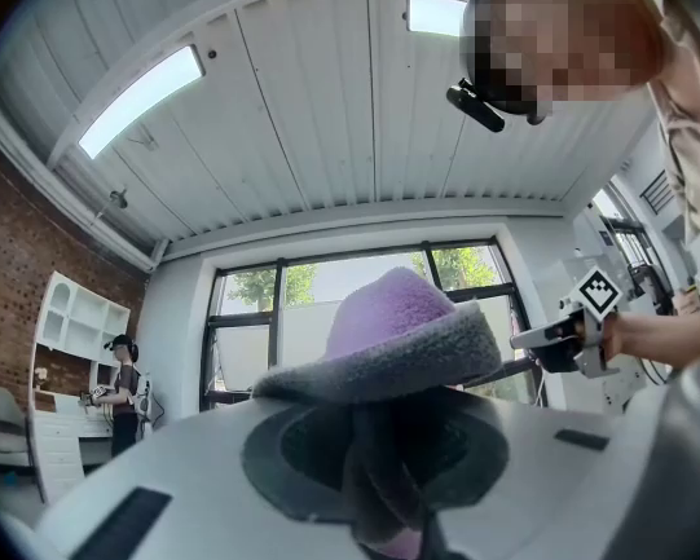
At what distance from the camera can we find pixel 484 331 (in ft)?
0.226

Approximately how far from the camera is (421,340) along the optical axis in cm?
7.1

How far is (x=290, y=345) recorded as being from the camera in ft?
6.358

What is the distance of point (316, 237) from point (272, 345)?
3.962ft

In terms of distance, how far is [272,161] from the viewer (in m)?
1.484

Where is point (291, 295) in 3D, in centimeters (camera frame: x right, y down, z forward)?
(-67.0, 17.8, 220.6)

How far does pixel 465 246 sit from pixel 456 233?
256 mm

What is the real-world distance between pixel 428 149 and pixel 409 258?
1180 mm

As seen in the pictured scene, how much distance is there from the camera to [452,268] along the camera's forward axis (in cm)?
207.4

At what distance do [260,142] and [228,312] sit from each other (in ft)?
6.320

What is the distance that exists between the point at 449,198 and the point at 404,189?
1.786 feet

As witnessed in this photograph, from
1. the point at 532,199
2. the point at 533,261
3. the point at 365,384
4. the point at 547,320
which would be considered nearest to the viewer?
the point at 365,384

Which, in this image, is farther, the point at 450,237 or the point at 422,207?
the point at 450,237

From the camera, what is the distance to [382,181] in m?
1.762

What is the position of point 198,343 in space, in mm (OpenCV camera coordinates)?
(-1741, 715, 1900)

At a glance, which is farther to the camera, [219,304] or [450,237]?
[219,304]

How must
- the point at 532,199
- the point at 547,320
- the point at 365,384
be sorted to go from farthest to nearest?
the point at 532,199
the point at 547,320
the point at 365,384

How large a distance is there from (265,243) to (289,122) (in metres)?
1.270

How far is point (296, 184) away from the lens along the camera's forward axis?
173.8 cm

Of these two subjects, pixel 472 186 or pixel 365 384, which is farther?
pixel 472 186

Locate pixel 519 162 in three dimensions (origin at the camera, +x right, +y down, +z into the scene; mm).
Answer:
(1722, -1240, 1395)

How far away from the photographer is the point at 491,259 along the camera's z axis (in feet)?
6.746

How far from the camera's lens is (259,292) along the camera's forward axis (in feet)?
7.525
